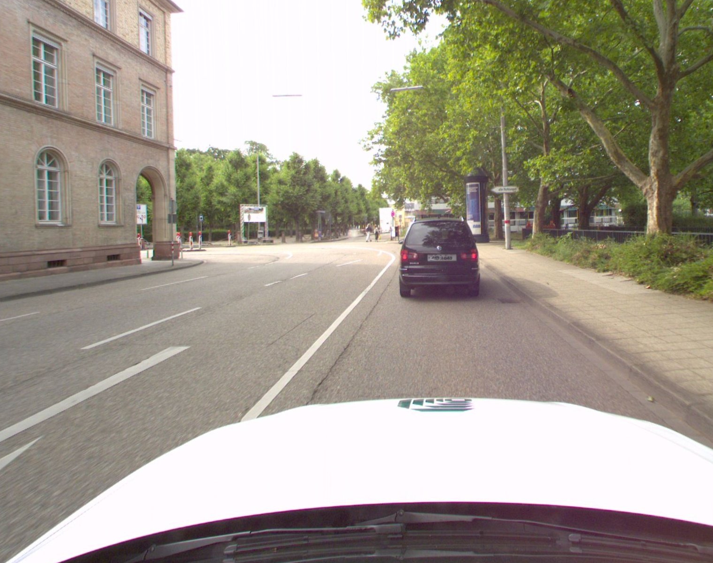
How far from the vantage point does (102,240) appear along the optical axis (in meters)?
21.0

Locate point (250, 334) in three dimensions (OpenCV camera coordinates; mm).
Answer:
(-1451, 725, 7081)

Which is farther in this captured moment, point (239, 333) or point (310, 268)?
point (310, 268)

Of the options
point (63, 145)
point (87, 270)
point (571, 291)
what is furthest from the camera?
point (87, 270)

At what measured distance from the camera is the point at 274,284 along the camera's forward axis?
1288 cm

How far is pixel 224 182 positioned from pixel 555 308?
5049 centimetres

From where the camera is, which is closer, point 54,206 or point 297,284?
point 297,284

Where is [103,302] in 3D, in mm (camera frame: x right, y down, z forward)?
(-5224, 369, 10814)

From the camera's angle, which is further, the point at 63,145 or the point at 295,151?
the point at 295,151

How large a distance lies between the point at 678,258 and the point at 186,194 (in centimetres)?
5221

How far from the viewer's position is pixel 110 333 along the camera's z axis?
7.54m

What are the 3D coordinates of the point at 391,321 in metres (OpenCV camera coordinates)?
(0.64, 0.63, 7.51)

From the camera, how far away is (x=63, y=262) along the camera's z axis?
1896cm

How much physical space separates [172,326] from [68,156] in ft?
48.2

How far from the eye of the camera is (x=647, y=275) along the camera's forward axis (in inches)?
334

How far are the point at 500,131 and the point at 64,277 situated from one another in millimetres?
21058

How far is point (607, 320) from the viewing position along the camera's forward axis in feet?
20.0

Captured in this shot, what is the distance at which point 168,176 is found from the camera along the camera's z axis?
1005 inches

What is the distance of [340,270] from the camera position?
16134 mm

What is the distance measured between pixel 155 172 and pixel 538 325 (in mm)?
22717

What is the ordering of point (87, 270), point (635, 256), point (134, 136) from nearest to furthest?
point (635, 256) → point (87, 270) → point (134, 136)

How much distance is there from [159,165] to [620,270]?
22.6 metres

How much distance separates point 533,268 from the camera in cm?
1316
